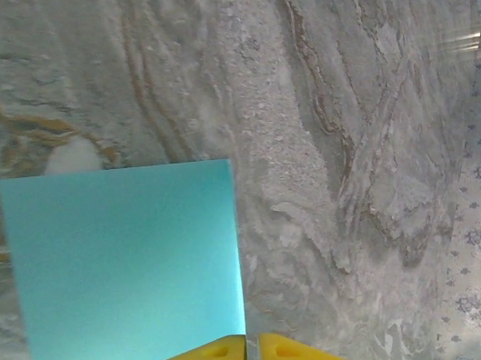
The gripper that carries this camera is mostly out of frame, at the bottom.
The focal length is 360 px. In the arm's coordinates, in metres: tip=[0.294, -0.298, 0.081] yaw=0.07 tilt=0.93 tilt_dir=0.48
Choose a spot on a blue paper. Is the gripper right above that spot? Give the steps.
Blue paper: pixel (125, 254)
Going straight down, the gripper lands at: (124, 303)
Error right in the picture ≈ 0.000 m
Error up in the picture ≈ 0.018 m
Picture right, in the arm's axes = (cos(yaw), sin(yaw)) = (cos(0.07), sin(0.07)) = (0.998, 0.070)
Picture up, in the arm's axes = (-sin(yaw), cos(yaw)) = (-0.070, 0.998)
Move = error right · picture right + error up · picture up = 0.000 · (0.998, 0.070) + 0.018 · (-0.070, 0.998) = (-0.001, 0.018) m
Goal = tip + move = (0.294, -0.298) + (-0.001, 0.018) = (0.293, -0.280) m
Length of the move = √((-0.001)² + 0.018²) = 0.018 m
Lined up (within 0.02 m)? 0.018 < 0.02, so yes
